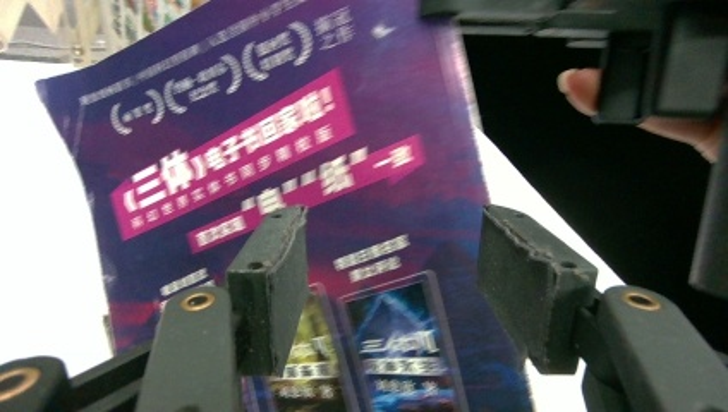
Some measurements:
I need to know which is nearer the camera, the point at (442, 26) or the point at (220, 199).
point at (442, 26)
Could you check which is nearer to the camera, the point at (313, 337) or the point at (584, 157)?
point at (313, 337)
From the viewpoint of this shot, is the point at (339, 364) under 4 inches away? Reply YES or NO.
NO
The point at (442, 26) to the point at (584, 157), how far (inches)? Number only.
44.5
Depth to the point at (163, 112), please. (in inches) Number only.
6.0
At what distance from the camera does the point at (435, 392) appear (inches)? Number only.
5.5
